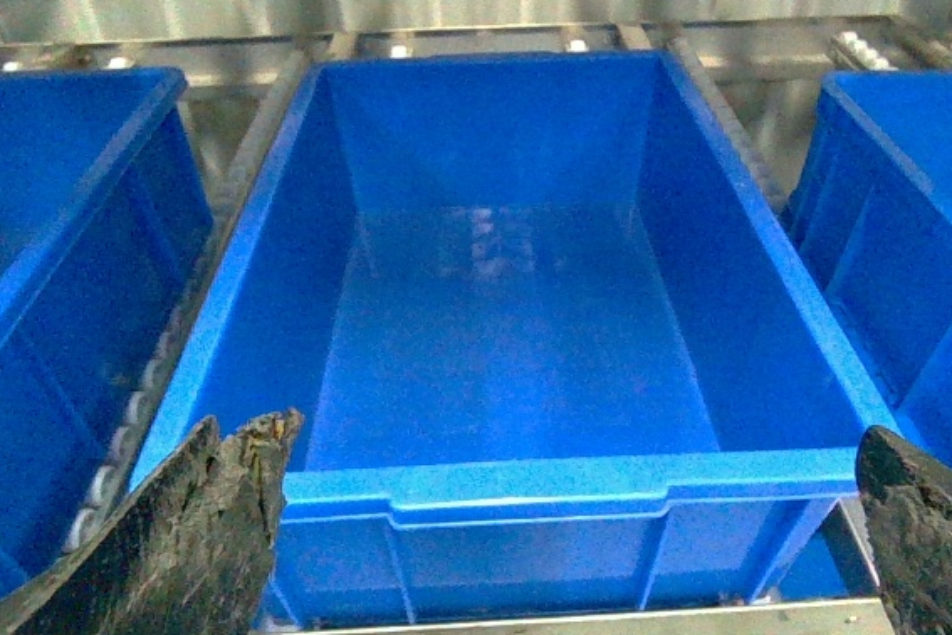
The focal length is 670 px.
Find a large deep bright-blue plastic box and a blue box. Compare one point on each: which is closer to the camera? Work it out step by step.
Large deep bright-blue plastic box: at (571, 372), depth: about 57.9 cm
Blue box: at (919, 182), depth: about 47.5 cm
Comparison: 47.5 < 57.9
Closer to the camera: blue box
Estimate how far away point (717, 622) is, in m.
0.388
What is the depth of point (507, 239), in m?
0.727
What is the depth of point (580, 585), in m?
0.390
